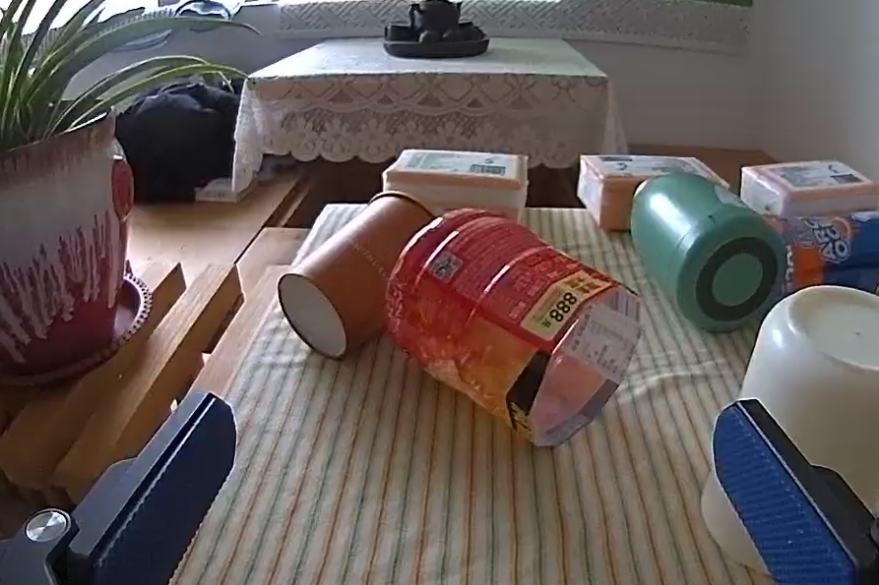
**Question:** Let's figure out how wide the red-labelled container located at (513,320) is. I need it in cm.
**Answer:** 7.5 cm

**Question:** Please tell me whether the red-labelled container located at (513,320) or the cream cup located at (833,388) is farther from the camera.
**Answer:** the red-labelled container

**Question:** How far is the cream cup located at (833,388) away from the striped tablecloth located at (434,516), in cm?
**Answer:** 15.6 cm

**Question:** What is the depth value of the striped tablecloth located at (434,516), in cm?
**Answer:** 22.1 cm

